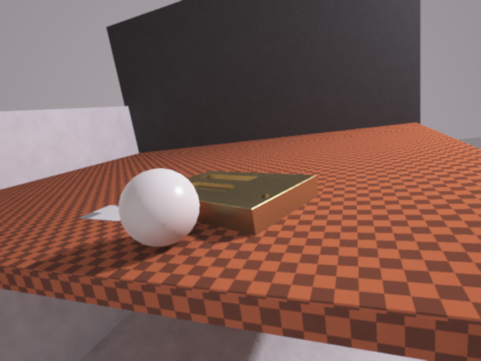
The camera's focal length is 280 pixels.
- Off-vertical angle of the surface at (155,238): 31°
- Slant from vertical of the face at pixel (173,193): 27°
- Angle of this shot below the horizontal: 13°
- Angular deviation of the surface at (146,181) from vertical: 56°
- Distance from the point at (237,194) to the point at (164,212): 10 cm
